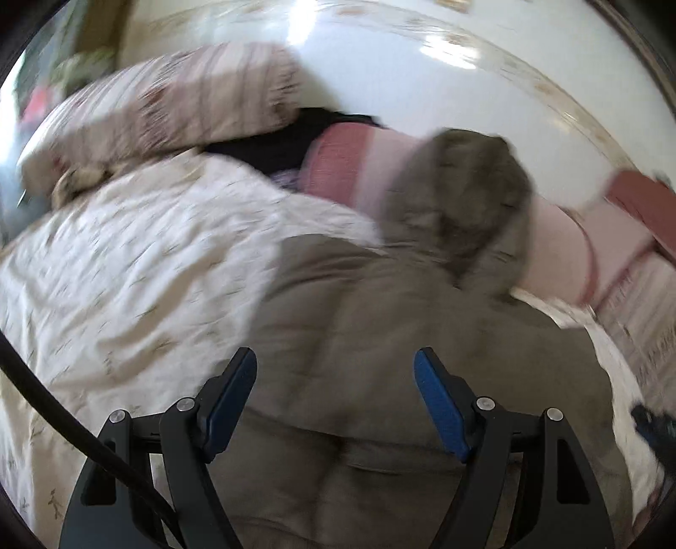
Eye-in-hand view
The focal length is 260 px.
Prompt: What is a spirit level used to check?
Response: Whether a surface is level or plumb

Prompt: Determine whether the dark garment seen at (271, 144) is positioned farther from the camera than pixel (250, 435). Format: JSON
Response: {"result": true}

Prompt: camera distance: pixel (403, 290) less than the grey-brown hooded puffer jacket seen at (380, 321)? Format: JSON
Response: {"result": false}

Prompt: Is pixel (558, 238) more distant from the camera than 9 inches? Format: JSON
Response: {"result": true}

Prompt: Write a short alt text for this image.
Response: A hooded puffer jacket is spread out on a bed in front of a two-fingered gripper.

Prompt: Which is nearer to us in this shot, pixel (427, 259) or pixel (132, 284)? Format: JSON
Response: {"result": "pixel (132, 284)"}

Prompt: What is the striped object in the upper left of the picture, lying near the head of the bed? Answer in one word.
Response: Pillow

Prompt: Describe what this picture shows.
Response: A gripper with blue pads on its two black fingers faces a grey-brown hooded jacket laid on a pale patterned sheet, with striped and pink cushions along a shiny white headboard.

